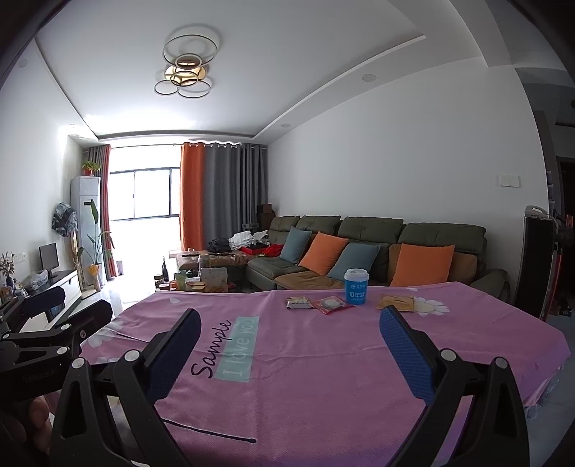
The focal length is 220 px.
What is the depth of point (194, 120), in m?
2.695
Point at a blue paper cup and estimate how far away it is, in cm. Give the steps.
Location: (356, 286)
Opposite edges: (344, 286), (367, 286)
Apparent size = 367 - 344 = 23 px
Actual size ~ 5.4 cm
Distance from the camera = focal length * actual size / apparent size = 220 * 5.4 / 23 = 51.7 cm
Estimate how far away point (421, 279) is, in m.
1.201
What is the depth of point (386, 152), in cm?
190.5
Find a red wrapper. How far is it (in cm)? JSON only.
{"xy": [331, 304], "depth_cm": 49.0}
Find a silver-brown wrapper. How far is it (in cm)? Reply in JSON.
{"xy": [299, 303], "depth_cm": 48.3}
